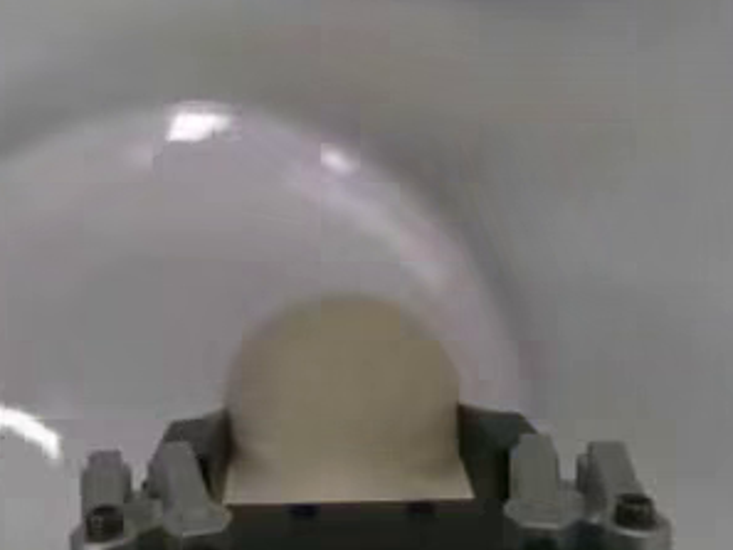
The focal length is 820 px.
Q1. I need the actual distance from point (596, 92) to point (568, 393), not the on-screen one. Report lengths in mm.
A1. 157 millimetres.

Q2. Using depth, how far is point (645, 223) from point (615, 309)? Report lengths in mm.
A2. 48 millimetres.

Q3. From where this photo was taken, how far away is point (598, 363)? Report lengths in mm.
A3. 424 millimetres.

Q4. How far does point (615, 309) lie from the point of view of this shot? Report lengths in mm.
A4. 426 millimetres.

Q5. How far away does point (596, 92) sit from the point where this was shot? Report lengths in mm.
A5. 431 millimetres.

Q6. If I drew a straight line from point (598, 363) to point (408, 97), how long would it be? Report lengths in mm.
A6. 168 millimetres.

Q7. Point (408, 97) is how far from the camera? Report lengths in mm.
A7. 418 millimetres.

Q8. How far is point (309, 40) from me, looking through this camera? Report lengths in mm.
A8. 413 millimetres.

